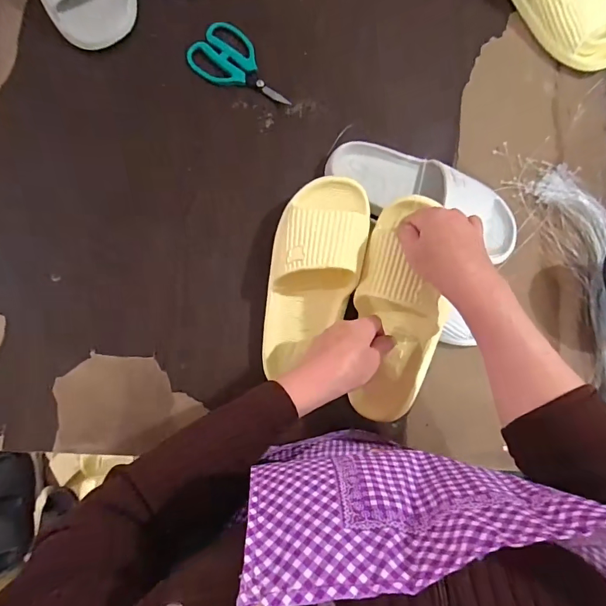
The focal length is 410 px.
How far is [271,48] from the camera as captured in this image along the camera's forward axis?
565 millimetres

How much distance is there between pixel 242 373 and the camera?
0.521 metres

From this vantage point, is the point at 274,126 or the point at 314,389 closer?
the point at 314,389

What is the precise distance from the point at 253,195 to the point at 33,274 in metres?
0.290

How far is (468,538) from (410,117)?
1.775 ft

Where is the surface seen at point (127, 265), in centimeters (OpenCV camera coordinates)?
(-22.1, -4.7, 52.1)

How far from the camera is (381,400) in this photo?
0.485 meters

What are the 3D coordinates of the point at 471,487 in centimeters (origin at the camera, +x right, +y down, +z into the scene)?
(9.6, 10.5, 23.6)

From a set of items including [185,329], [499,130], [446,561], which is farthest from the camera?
[499,130]

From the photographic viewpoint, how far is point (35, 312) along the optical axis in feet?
1.664

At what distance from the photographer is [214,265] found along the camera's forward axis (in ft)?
1.754

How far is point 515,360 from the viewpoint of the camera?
34.8 centimetres

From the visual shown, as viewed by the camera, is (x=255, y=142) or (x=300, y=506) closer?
(x=300, y=506)

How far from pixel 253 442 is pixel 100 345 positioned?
0.258m

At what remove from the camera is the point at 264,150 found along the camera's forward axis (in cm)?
56.5

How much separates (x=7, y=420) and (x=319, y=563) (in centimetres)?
46.1

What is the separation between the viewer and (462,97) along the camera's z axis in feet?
1.960

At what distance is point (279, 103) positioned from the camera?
0.566 m

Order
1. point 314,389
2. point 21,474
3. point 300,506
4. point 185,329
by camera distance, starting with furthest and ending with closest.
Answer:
point 21,474 → point 185,329 → point 314,389 → point 300,506

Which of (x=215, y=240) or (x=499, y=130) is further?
(x=499, y=130)

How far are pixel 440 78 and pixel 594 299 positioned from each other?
37.4 centimetres

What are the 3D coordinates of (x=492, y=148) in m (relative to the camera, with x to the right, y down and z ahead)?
(0.271, -0.221, 0.591)

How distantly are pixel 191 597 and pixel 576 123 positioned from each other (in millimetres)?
730
